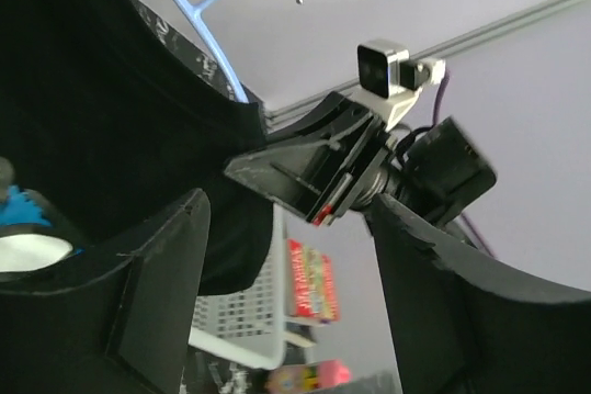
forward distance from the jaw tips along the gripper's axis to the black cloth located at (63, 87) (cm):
12.1
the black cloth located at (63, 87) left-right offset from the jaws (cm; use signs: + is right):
-15.0
